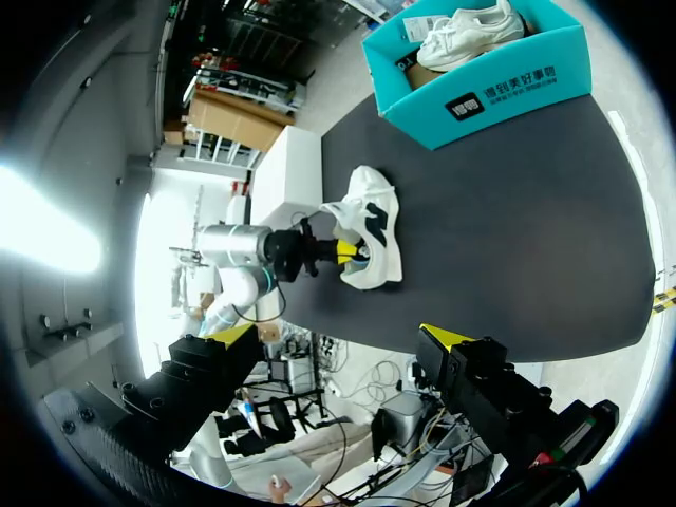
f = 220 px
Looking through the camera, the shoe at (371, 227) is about 444mm away.
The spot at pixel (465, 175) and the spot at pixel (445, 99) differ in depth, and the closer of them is the spot at pixel (445, 99).
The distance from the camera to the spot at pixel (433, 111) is 288mm.
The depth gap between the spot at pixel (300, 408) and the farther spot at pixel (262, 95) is 651mm.
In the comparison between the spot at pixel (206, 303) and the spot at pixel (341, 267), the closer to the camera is the spot at pixel (341, 267).
